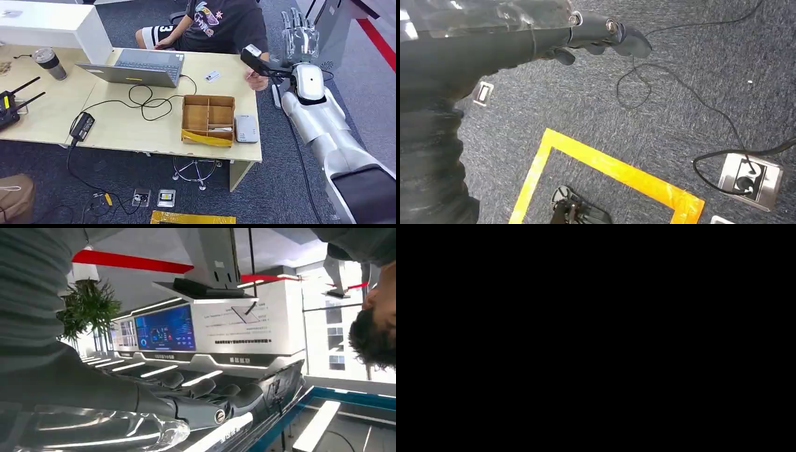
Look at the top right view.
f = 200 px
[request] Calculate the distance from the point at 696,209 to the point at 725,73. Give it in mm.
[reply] Close to 371 mm.
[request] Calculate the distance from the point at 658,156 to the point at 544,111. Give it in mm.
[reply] Close to 448 mm.
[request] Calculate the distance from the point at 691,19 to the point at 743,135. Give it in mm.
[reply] Close to 374 mm.
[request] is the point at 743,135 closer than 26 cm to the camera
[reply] no
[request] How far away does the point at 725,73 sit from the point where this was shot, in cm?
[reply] Roughly 55 cm from the viewpoint.
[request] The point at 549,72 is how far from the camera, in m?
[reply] It's about 0.80 m away.
